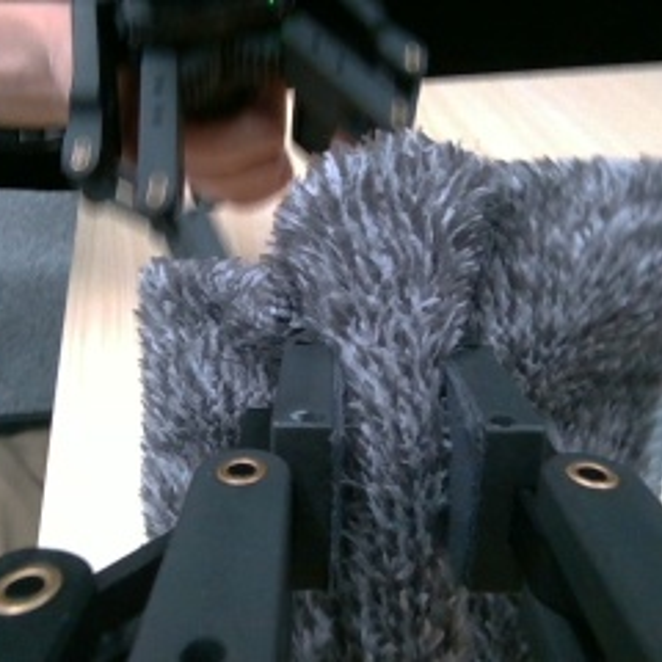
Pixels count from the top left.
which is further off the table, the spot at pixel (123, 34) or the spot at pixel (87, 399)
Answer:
spot at pixel (123, 34)
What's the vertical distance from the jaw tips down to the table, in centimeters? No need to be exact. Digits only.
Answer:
13
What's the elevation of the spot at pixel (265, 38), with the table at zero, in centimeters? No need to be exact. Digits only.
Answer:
15
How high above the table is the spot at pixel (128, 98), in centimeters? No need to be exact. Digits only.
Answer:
14
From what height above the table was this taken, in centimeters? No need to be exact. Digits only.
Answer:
21
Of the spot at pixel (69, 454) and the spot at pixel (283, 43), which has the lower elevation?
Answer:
spot at pixel (69, 454)
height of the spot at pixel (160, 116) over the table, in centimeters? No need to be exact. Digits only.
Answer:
14
